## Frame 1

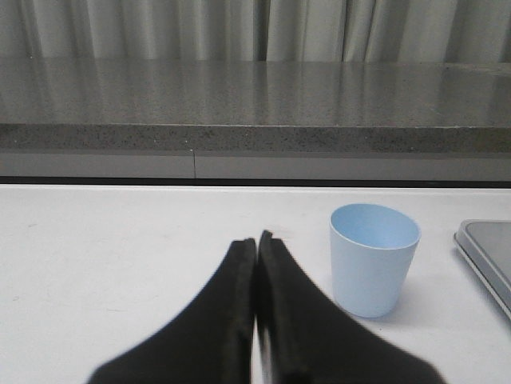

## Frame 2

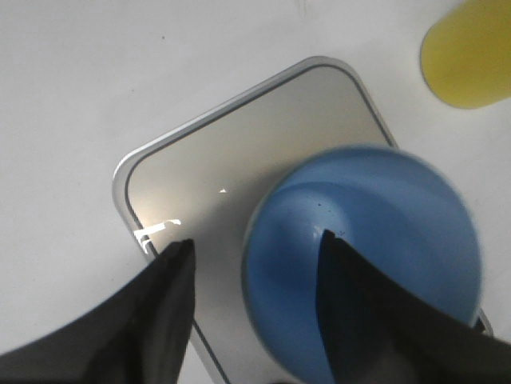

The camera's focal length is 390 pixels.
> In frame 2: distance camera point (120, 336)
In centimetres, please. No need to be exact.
7 cm.
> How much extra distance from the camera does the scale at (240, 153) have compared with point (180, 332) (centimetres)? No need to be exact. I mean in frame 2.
10 cm.
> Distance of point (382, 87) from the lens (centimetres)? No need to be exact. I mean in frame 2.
24 cm.
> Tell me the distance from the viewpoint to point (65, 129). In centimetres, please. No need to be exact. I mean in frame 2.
22 cm.
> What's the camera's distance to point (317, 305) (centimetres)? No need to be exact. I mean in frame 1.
8 cm.
